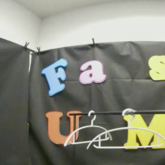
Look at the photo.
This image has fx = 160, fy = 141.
i need the depth for pixel (21, 92)
(Unit: inches) Answer in a sentence.
=> The camera is separated from pixel (21, 92) by 45.8 inches.
depth from camera for pixel (72, 7)
(Unit: inches) Answer in a sentence.
=> Pixel (72, 7) lies at roughly 75.7 inches from the camera.
Give me the depth of pixel (128, 129). (Unit: inches) Answer in a sentence.
=> The distance between the lens and pixel (128, 129) is 37.8 inches.
I'm checking: pixel (20, 30) further than 30 inches from the camera?
=> Yep.
How much distance separates the camera from pixel (164, 41), in inches? Answer in a sentence.
=> Pixel (164, 41) appears at a camera distance of 43.2 inches.
